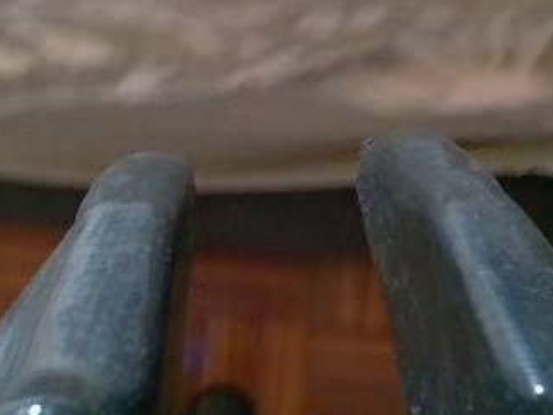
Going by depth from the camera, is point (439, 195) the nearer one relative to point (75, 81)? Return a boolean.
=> true
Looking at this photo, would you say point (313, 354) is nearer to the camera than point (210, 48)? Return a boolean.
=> false
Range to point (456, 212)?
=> about 7.2 centimetres
